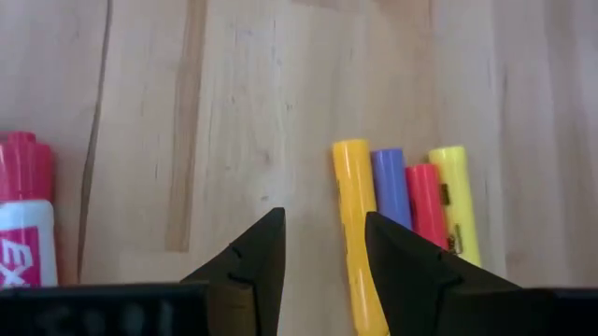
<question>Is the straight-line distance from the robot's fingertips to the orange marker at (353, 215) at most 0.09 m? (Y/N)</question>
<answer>Y</answer>
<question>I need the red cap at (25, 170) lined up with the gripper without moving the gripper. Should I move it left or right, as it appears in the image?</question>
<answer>right</answer>
